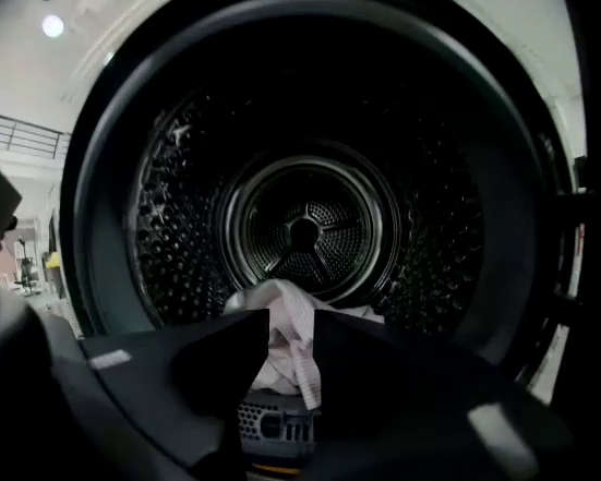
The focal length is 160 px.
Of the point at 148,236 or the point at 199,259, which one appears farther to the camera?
the point at 199,259

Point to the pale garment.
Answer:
(274, 303)

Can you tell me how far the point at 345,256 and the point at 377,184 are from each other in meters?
0.234

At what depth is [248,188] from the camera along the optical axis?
47.8 centimetres

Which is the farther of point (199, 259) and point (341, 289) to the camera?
point (341, 289)

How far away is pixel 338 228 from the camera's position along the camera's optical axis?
0.490m

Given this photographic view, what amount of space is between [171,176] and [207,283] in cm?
28.4

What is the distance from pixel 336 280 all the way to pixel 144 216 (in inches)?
19.85

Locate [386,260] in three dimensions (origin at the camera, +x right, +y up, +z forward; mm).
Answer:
(250, -59, 451)

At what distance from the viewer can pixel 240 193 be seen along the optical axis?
1.563ft

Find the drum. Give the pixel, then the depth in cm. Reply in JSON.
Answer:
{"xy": [307, 223], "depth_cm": 50.5}

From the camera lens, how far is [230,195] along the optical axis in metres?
0.468

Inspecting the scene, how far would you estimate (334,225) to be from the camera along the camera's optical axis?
1.614ft

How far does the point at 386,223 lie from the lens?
455 millimetres

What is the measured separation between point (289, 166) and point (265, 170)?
0.075 m

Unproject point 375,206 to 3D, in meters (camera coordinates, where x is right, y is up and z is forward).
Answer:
(0.225, 0.098, 0.462)

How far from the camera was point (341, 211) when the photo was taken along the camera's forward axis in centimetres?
48.6

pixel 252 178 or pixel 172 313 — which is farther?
pixel 252 178

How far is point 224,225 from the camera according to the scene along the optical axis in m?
0.482
